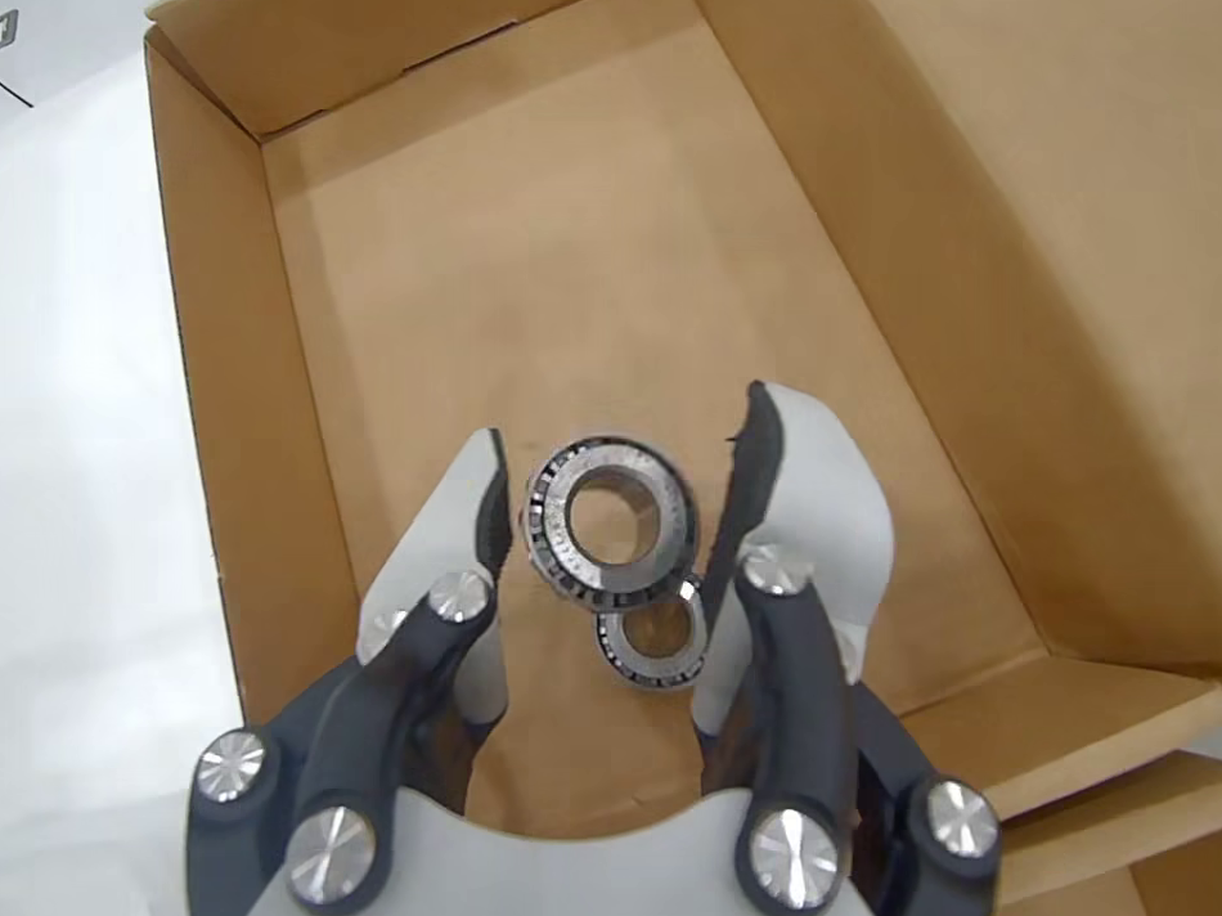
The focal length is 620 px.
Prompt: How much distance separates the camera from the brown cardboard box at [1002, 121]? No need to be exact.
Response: About 14 cm.

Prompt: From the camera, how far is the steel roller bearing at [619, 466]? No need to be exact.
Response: 12 cm from the camera.

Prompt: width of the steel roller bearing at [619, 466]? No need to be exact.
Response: Somewhere near 3 cm.

